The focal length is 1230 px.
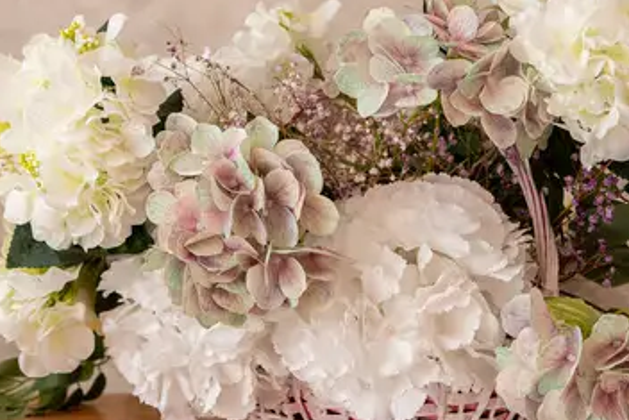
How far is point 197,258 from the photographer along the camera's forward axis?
0.98 meters

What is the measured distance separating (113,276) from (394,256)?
0.92 ft

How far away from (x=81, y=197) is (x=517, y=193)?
1.30ft

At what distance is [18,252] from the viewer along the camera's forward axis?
1.13 m

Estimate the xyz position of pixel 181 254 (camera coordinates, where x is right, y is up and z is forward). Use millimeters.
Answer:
(-105, -35, 979)

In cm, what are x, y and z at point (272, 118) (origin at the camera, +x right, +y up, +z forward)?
(-4, 8, 113)

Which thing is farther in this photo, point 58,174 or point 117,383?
point 117,383

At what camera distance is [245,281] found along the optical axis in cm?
98

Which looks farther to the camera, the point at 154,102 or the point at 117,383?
the point at 117,383

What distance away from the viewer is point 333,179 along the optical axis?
3.59 ft

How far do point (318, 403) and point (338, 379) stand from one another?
0.22 feet

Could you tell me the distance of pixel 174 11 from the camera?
66.5 inches

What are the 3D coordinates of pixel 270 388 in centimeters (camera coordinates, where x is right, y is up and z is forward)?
(-4, -16, 111)

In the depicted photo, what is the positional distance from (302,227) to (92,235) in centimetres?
20

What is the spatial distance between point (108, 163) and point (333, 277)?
0.21 m

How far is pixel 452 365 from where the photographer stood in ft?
3.32

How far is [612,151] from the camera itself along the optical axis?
3.24 feet

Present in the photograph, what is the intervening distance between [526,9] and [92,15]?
2.77 feet

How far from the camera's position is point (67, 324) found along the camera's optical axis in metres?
1.22

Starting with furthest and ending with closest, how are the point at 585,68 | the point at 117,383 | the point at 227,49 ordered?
the point at 117,383 > the point at 227,49 > the point at 585,68

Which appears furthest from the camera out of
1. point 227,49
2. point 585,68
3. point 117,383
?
point 117,383

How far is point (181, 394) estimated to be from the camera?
1.11 meters

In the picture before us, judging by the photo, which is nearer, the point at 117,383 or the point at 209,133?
the point at 209,133
